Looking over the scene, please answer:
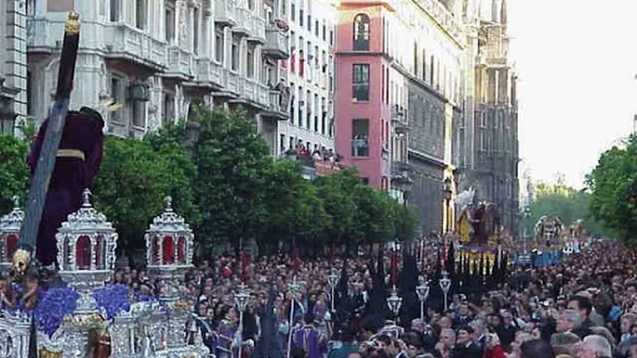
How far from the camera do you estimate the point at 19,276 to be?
17.4 m

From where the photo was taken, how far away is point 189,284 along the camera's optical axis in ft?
102

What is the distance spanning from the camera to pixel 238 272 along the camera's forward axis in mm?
40312

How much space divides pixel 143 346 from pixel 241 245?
126 ft

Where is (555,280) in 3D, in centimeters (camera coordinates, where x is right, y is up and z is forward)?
(531, -227, 3562)

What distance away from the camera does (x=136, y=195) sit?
125 ft

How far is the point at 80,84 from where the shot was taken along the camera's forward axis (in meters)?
44.8

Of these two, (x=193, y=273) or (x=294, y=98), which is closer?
(x=193, y=273)

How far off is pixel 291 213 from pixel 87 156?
3337 cm

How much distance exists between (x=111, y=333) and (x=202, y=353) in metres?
1.42

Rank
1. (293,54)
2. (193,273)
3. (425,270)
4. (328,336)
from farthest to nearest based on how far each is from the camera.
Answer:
(293,54), (425,270), (193,273), (328,336)

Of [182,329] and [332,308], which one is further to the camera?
[332,308]

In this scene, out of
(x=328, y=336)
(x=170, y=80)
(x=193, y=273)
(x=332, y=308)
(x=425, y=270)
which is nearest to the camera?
(x=328, y=336)

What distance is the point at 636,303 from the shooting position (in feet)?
73.3

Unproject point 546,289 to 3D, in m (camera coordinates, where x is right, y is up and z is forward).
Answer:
(4.67, -2.26, 32.56)

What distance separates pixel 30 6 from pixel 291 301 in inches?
817

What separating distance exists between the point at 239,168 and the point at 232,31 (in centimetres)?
1525

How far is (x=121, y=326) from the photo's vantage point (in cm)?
1766

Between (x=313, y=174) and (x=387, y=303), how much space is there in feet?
154

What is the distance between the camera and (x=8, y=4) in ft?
132

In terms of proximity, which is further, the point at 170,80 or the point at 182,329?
the point at 170,80

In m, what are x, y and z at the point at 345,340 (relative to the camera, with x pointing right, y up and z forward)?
(0.36, -2.15, 21.14)

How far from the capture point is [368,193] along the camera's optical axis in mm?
74000
